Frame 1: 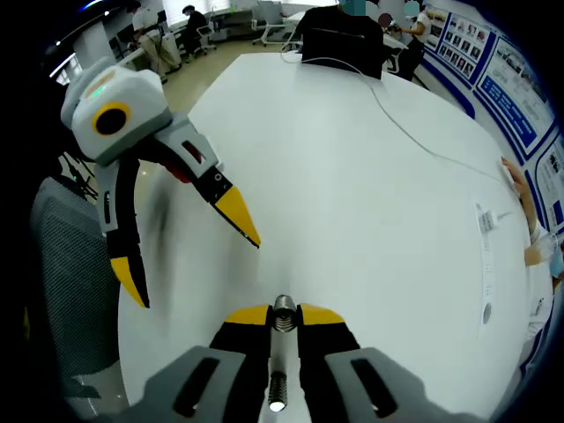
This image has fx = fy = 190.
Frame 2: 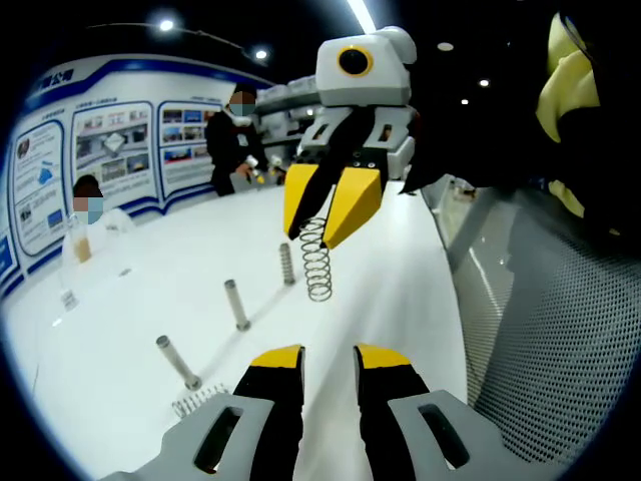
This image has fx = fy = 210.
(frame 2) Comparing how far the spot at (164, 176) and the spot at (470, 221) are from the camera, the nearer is the spot at (470, 221).
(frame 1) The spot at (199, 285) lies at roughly 0.174 meters from the camera.
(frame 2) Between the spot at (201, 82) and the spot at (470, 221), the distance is 2.940 meters.
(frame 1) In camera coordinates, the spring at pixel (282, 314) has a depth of 0.111 meters.
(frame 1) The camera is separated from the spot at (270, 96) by 0.298 meters.
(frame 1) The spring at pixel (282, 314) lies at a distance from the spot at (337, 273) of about 0.091 meters.
